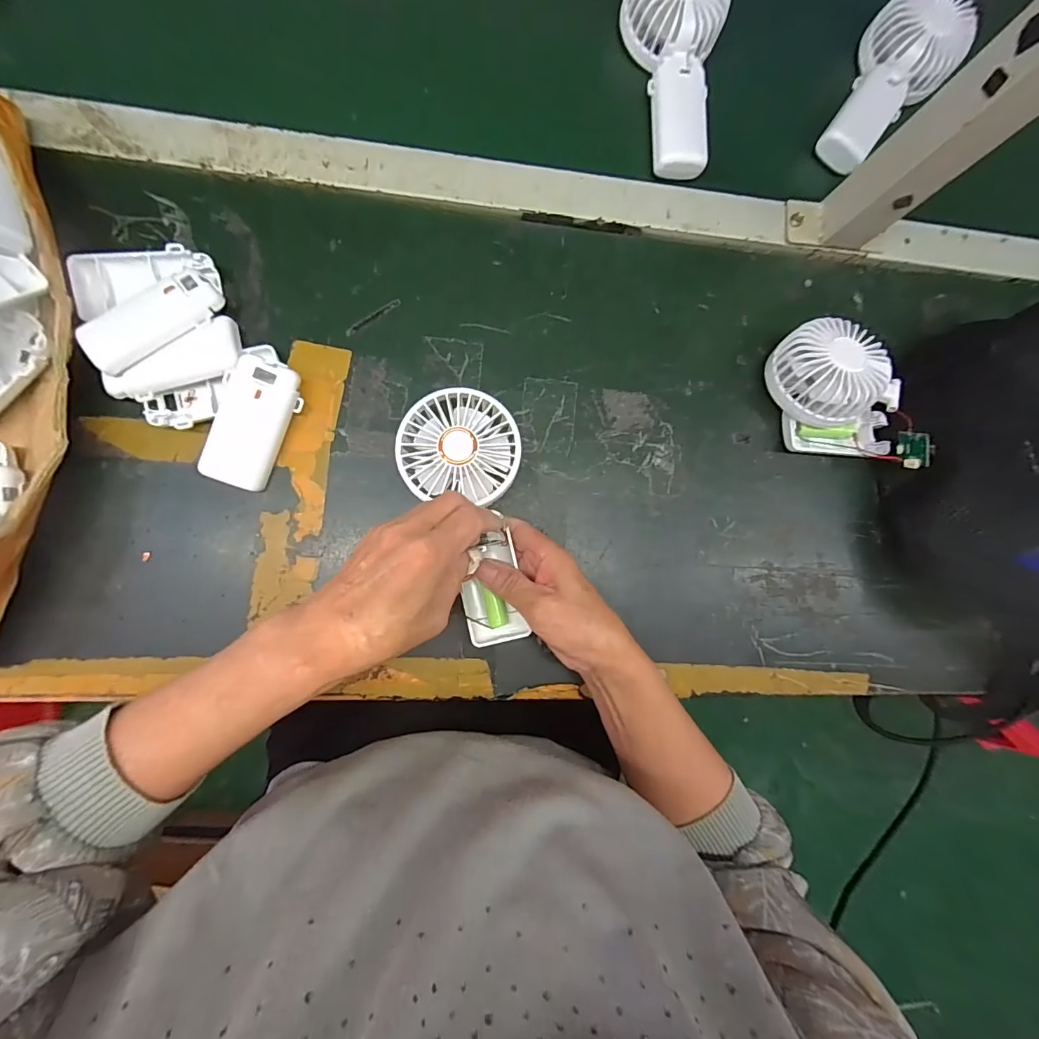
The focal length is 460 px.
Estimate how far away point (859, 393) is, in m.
0.360
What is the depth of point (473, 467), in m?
0.320
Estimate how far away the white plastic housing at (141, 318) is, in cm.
31.8
